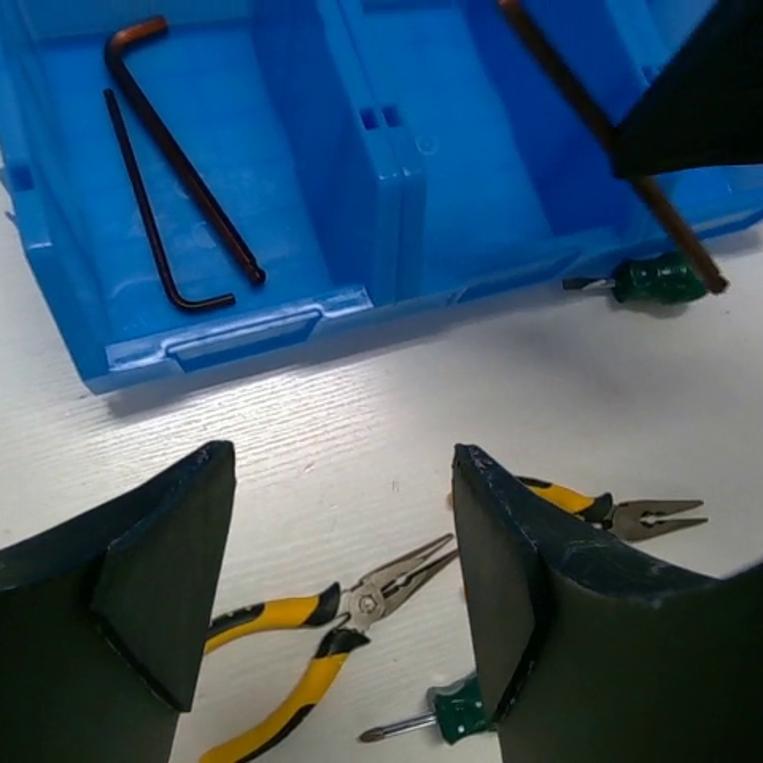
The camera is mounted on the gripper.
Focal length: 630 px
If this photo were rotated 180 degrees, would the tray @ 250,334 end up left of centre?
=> No
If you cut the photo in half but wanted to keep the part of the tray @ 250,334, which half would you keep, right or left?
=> Left
